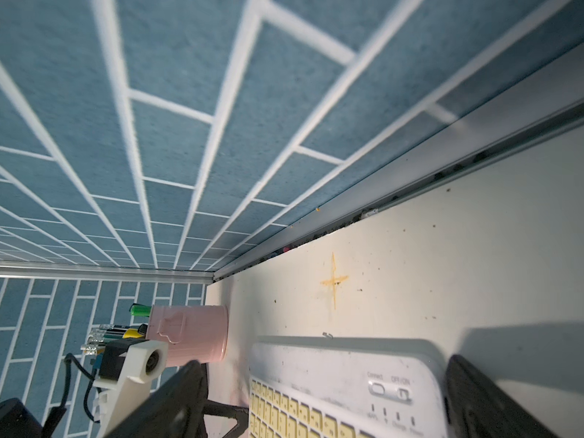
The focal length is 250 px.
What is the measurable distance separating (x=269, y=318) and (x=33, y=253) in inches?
20.45

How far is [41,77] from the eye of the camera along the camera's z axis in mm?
113

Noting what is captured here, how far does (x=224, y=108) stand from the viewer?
120 mm

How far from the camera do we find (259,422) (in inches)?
9.33

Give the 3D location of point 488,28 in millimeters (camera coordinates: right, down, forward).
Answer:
(64, -58, 76)

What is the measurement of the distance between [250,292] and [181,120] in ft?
0.815

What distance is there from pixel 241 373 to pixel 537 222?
13.87 inches

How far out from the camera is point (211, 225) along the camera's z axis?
30.1cm

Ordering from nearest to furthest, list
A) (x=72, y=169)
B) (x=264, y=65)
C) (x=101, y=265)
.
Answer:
(x=264, y=65) → (x=72, y=169) → (x=101, y=265)

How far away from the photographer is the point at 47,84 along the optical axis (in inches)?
4.59

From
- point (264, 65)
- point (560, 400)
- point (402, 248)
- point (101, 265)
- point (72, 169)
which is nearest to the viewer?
point (560, 400)

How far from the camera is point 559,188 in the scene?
6.9 cm

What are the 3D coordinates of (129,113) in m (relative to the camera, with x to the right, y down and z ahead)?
(-0.077, -0.047, 0.129)

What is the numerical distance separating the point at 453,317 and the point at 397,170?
0.082 m

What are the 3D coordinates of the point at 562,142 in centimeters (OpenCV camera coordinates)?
(8.9, -2.4, 7.2)

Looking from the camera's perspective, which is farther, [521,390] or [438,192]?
[438,192]

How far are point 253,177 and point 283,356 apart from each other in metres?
0.143

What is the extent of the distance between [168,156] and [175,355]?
0.345 meters

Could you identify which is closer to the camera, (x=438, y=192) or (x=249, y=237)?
(x=438, y=192)

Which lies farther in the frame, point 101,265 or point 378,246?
point 101,265

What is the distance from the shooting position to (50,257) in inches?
22.17

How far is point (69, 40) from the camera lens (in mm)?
96

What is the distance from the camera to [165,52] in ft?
0.314
